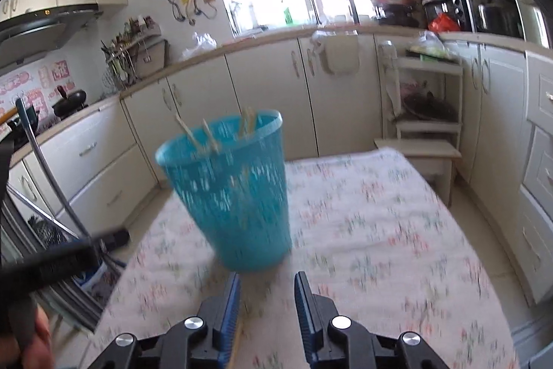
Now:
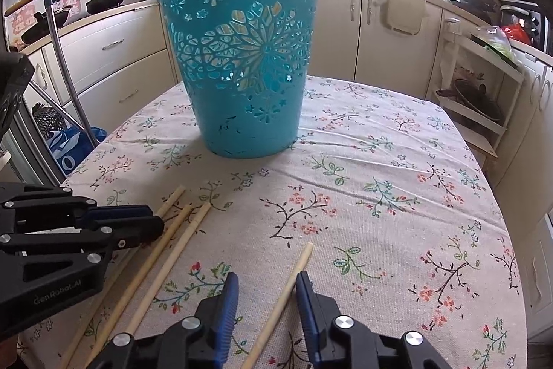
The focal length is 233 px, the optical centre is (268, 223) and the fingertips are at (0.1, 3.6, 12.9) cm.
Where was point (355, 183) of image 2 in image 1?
[343, 268]
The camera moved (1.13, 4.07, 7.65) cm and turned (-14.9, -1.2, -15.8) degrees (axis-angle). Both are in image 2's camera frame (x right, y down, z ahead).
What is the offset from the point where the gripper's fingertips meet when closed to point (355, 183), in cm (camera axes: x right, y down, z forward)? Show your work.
Same point in image 1: (343, 268)
Lens distortion: too large to triangulate
Estimated depth ≈ 18.1 cm
Right of the camera ≈ 7.2 cm
Down from the camera ≈ -3.3 cm
From the fingertips = (right, down, depth) - fingertips = (7.2, -3.3, 18.1) - (0.1, 3.6, 12.9) = (7.1, -6.9, 5.2) cm
Between the fingers? no
